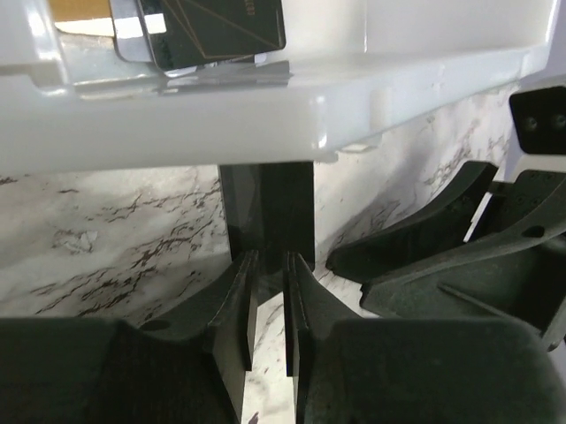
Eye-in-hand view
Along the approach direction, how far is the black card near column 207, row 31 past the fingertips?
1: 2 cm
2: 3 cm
2: 3 cm
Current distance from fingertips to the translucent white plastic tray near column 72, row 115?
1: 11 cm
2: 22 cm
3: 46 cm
1: 11 cm
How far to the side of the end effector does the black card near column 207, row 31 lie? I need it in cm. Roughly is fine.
2 cm to the left
